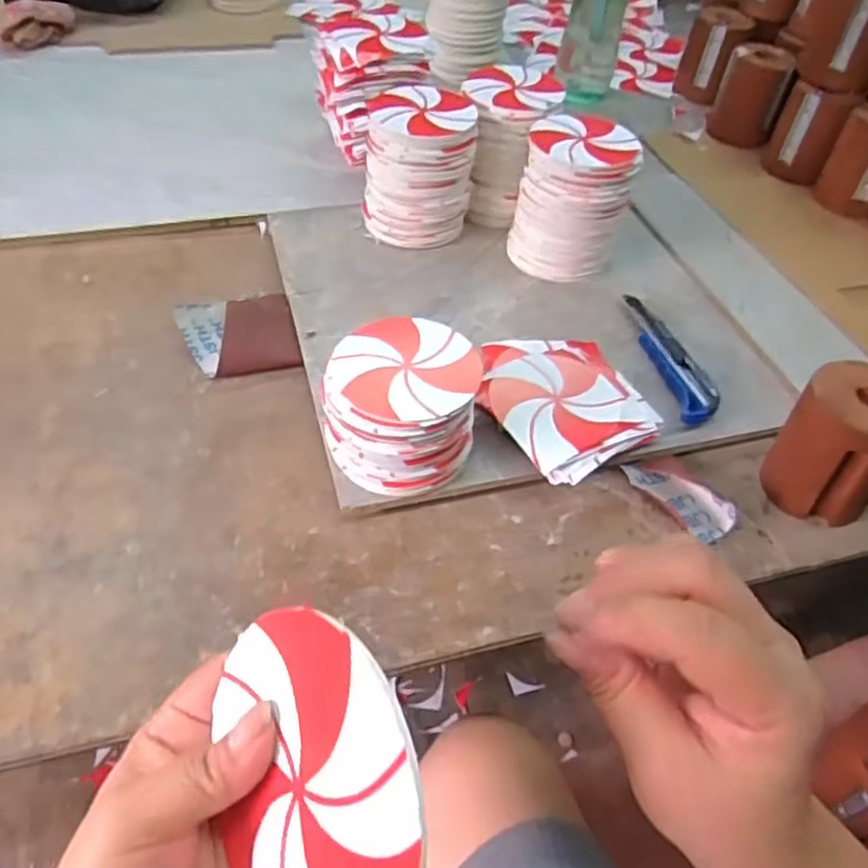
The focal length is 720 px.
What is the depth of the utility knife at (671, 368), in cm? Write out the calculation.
Opposite edges: (629, 294), (701, 423)
Physical size parallel to the image plane ≈ 13.1 cm
Size in the image = sqrt((701 - 629)^2 + (423 - 294)^2) = 148 px
Depth = focal length * physical size / size in the image = 720 * 13.1 / 148 = 63.7 cm
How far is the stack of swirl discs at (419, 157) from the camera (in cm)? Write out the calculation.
Opposite edges: (419, 85), (419, 248)
Physical size parallel to the image plane ≈ 16.3 cm
Size in the image = 248 - 85 = 163 px
Depth = focal length * physical size / size in the image = 720 * 16.3 / 163 = 72.0 cm
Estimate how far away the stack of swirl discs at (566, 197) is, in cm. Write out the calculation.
Opposite edges: (592, 115), (556, 282)
Physical size parallel to the image plane ≈ 16.6 cm
Size in the image = sqrt((592 - 556)^2 + (282 - 115)^2) = 171 px
Depth = focal length * physical size / size in the image = 720 * 16.6 / 171 = 69.9 cm
